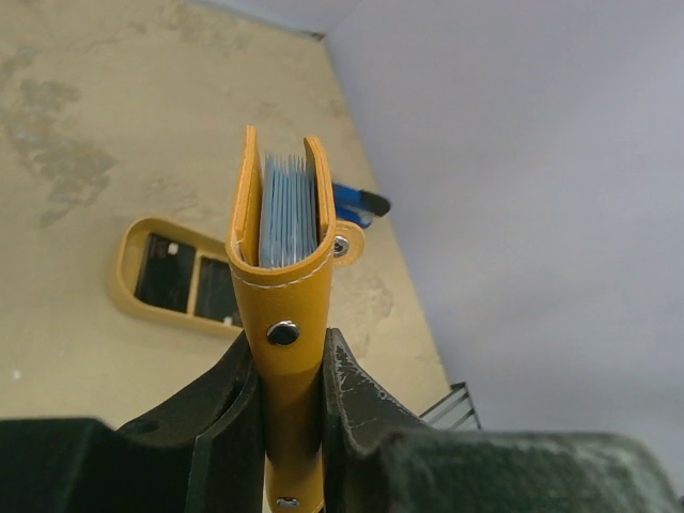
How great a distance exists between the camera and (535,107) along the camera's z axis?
0.702 metres

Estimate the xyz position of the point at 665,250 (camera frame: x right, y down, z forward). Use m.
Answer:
(0.426, -0.008, 0.621)

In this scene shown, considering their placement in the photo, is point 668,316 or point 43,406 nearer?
point 43,406

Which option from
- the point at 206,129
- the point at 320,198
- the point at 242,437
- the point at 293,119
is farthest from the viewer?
the point at 293,119

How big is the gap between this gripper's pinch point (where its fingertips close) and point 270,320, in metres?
0.055

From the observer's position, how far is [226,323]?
1.715ft

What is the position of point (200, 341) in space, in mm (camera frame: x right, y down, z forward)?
(-159, 95, 505)

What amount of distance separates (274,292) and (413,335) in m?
0.729

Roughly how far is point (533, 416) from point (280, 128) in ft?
2.030

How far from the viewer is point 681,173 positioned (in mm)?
604

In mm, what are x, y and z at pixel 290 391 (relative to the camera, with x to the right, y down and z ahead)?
(-12, 32, 108)

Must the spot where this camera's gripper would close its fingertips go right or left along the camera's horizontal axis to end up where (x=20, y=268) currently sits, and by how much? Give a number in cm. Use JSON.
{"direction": "left", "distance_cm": 27.7}

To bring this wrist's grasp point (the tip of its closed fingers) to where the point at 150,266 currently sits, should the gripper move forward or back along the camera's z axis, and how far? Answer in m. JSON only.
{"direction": "forward", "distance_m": 0.322}

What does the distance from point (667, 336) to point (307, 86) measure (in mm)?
672

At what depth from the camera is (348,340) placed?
0.676m

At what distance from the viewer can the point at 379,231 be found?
0.825m

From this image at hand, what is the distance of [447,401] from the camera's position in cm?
79.1

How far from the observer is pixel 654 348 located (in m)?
0.642

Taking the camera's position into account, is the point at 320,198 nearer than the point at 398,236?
Yes

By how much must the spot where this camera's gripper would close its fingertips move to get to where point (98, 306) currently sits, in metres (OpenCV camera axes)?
(-0.225, 0.022, 0.291)

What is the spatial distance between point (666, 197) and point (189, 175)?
2.027 feet

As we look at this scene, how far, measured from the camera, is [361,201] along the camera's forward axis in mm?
732

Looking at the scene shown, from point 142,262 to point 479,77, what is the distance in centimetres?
59.0

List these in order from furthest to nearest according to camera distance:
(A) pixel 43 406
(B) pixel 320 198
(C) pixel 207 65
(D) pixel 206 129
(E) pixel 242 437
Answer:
1. (C) pixel 207 65
2. (D) pixel 206 129
3. (A) pixel 43 406
4. (B) pixel 320 198
5. (E) pixel 242 437

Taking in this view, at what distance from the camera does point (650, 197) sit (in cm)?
62.7

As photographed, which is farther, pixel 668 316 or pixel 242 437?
pixel 668 316
